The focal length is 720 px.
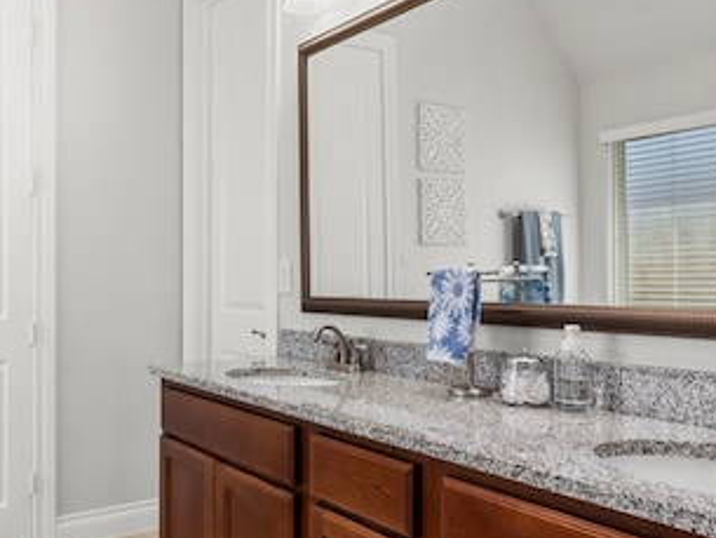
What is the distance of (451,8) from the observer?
1.98 m

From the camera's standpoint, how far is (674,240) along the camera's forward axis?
5.05 feet

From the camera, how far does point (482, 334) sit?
1.90m

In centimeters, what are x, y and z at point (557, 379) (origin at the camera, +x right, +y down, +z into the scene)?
(42, 24, 163)

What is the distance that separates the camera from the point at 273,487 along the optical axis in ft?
5.40

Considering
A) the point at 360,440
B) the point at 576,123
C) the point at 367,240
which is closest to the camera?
the point at 360,440

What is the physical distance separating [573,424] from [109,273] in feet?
7.18

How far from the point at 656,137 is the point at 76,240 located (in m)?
2.23

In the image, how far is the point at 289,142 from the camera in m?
2.58

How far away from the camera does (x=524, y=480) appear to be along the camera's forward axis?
1.11m

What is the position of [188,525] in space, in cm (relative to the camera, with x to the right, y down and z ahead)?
(-49, 73, 199)

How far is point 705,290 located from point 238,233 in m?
1.95

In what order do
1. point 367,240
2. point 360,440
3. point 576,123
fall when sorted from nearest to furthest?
point 360,440
point 576,123
point 367,240

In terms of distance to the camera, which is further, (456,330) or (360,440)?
(456,330)

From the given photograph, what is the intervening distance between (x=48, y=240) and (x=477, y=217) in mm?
1809

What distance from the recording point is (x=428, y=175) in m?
2.03

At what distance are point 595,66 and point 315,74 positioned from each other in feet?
3.37

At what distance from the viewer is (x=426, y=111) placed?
6.75ft

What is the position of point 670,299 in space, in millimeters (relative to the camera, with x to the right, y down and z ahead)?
(612, 63, 1539)

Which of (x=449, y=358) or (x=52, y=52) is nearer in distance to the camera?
(x=449, y=358)

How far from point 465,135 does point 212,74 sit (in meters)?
1.63

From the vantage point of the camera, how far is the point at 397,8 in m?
2.12

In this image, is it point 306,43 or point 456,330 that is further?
point 306,43
